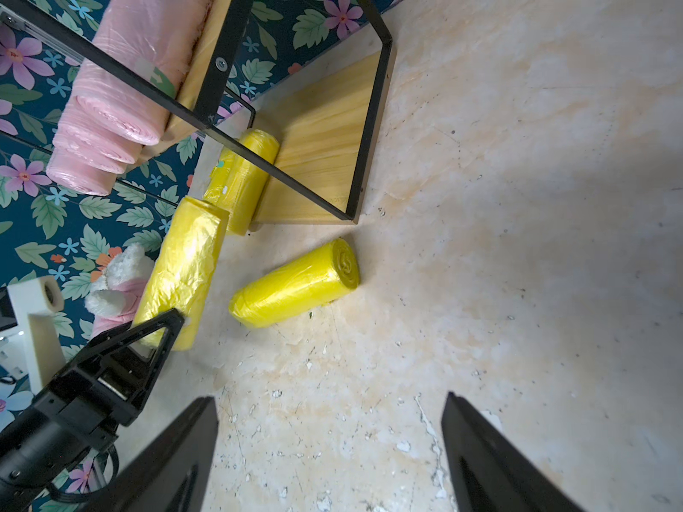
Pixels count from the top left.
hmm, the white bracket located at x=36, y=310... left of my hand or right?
It's left for the white bracket located at x=36, y=310.

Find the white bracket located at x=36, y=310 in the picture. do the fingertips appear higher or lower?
The fingertips are lower in the picture.

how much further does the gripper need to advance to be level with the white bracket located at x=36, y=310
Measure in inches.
4.4 in from the fingertips.

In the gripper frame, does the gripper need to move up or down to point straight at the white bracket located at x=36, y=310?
Shift down.

